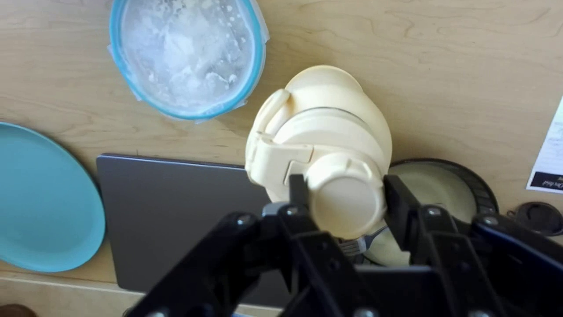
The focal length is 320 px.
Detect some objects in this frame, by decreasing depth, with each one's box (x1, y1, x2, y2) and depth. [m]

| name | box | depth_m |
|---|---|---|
| teal plate | [0, 122, 105, 272] | 0.521 |
| dark gray laptop | [97, 154, 289, 307] | 0.489 |
| black lens cap | [509, 202, 563, 236] | 0.446 |
| fork | [337, 225, 388, 257] | 0.431 |
| round clear food container | [109, 0, 269, 119] | 0.347 |

